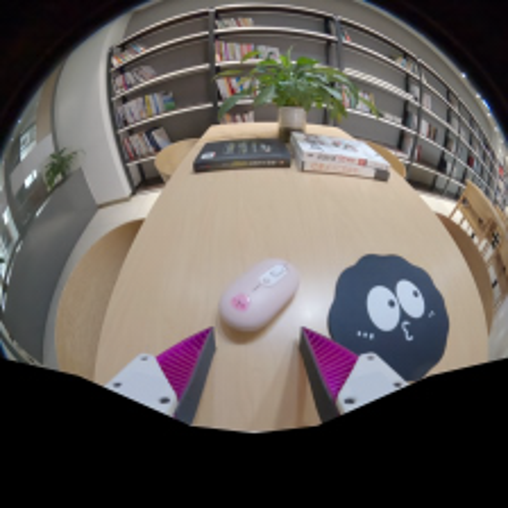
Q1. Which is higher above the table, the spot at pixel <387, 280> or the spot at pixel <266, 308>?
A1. spot at pixel <266, 308>

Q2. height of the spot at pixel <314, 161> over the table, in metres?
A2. 0.03

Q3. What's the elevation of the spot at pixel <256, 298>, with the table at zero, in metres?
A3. 0.04

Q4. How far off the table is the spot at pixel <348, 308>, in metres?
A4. 0.00

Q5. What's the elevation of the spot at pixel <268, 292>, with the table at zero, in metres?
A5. 0.03

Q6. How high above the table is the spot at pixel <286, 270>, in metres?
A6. 0.03

